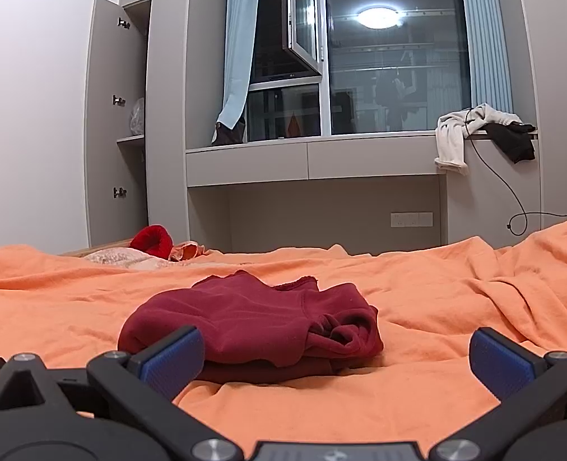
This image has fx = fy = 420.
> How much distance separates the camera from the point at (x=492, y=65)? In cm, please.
207.7
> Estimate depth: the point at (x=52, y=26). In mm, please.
1811
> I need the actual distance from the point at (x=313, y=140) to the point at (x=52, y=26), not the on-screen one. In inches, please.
62.5
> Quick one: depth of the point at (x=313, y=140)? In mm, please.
2001
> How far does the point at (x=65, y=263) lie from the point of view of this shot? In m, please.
0.903
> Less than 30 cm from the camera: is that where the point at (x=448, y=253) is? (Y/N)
N
